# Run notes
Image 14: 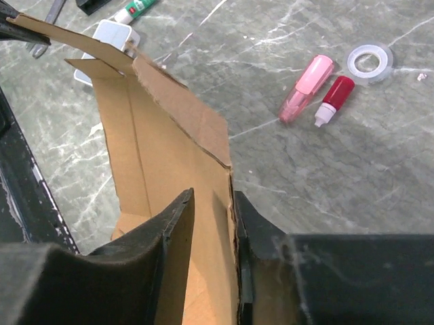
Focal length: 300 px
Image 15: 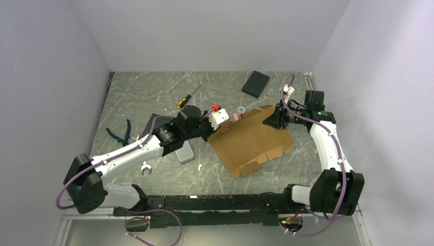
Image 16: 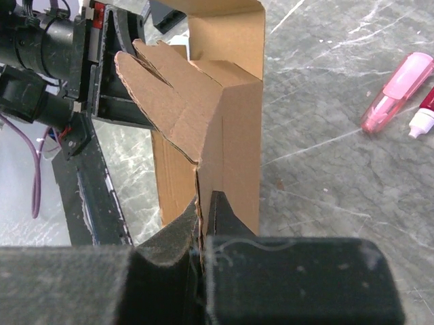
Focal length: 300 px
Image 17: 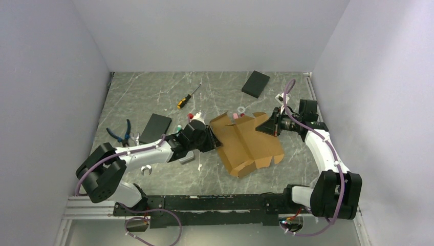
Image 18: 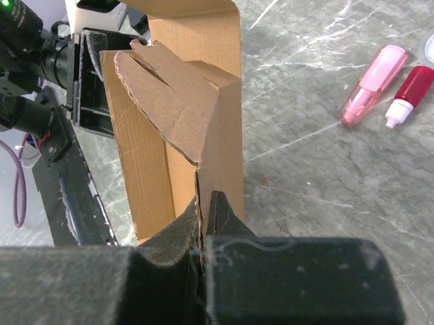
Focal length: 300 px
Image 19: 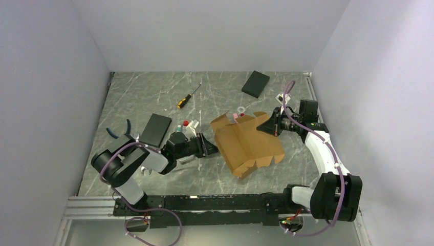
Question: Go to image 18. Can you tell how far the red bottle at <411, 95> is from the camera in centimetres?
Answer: 25.3 cm.

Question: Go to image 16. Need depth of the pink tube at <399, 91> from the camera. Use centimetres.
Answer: 26.7 cm.

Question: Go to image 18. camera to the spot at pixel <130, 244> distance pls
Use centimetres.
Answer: 40.4 cm.

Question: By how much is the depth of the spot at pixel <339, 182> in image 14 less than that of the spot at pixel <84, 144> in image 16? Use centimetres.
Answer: 25.1 cm.

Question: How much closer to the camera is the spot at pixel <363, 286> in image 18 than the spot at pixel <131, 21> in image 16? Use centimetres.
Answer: 24.8 cm.

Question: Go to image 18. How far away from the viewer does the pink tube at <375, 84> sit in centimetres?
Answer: 27.4 cm.

